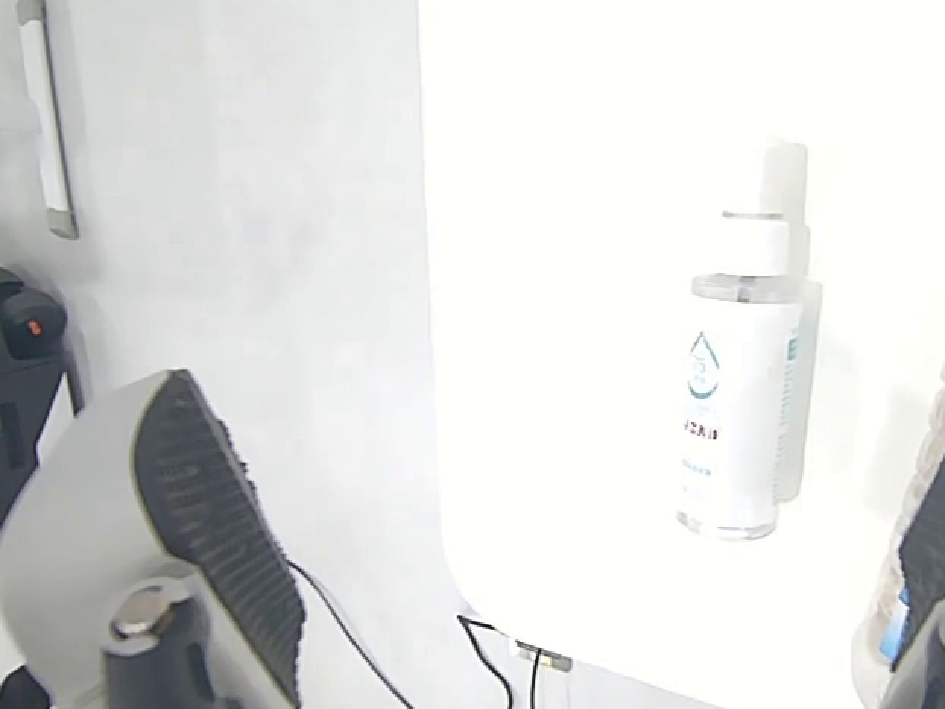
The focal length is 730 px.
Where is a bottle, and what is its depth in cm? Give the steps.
Location: (746, 308)
Edges: (724, 538), (757, 152)
Apparent size = sqrt((757 - 724)^2 + (538 - 152)^2) = 387 px
Physical size ≈ 13.8 cm
Depth = focal length * physical size / apparent size = 730 * 13.8 / 387 = 26.0 cm
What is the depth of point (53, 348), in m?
1.597
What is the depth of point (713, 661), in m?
0.323
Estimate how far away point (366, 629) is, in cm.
135.8
